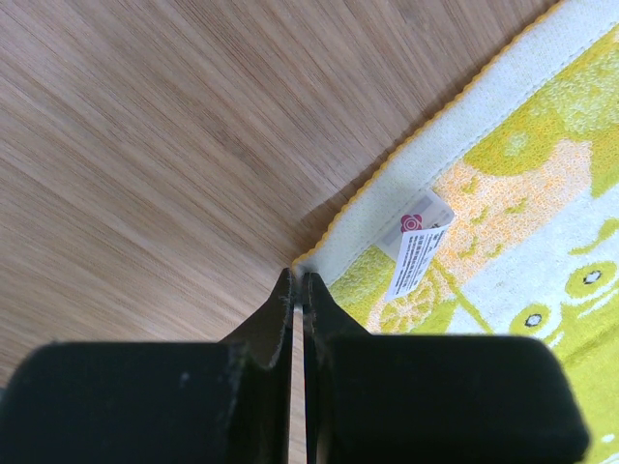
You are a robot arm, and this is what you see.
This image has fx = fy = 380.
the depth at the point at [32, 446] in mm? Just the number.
28
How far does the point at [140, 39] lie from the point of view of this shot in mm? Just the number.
107
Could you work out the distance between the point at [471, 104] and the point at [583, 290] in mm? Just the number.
130
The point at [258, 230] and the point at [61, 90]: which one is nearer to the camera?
point at [61, 90]
